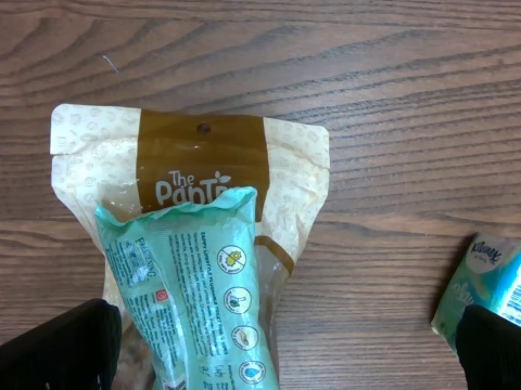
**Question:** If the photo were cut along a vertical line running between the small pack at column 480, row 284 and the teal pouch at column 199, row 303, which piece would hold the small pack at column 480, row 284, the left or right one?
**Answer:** right

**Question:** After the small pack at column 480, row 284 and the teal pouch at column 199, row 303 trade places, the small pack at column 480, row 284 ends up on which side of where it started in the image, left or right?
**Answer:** left

